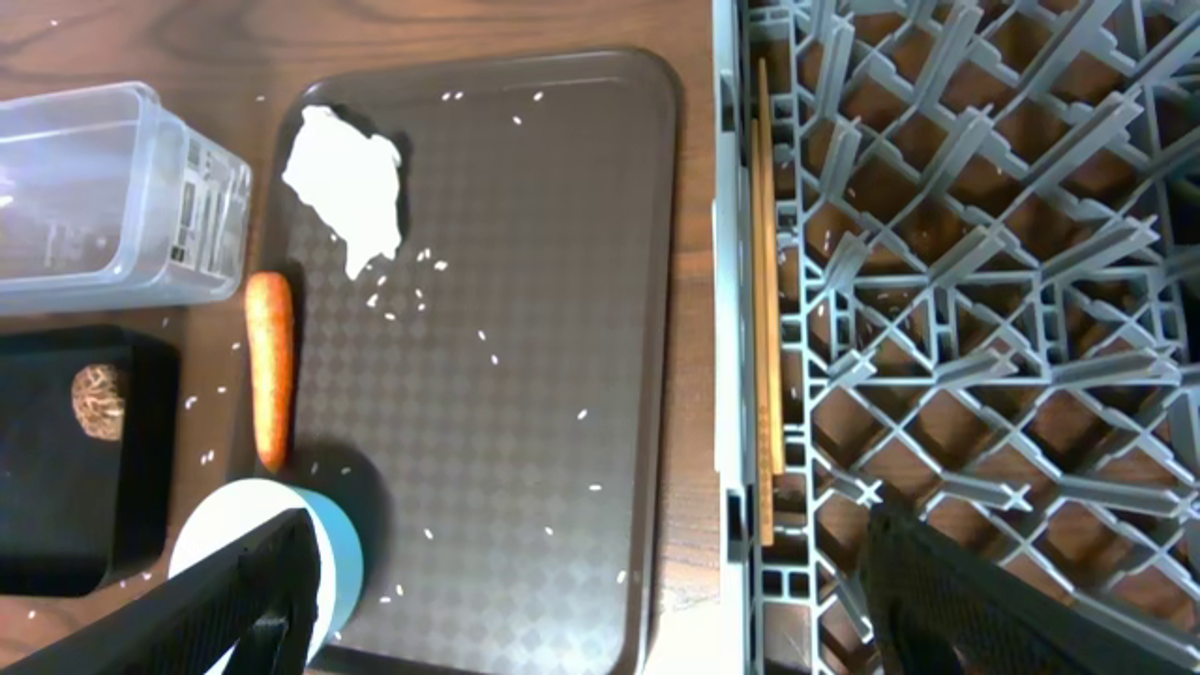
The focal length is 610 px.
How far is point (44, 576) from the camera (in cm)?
45.1
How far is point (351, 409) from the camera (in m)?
0.41
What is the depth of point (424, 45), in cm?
45.1
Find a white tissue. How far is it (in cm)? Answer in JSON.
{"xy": [340, 175], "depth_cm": 43.7}
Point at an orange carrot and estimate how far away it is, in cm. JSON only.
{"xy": [269, 293], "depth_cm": 41.6}
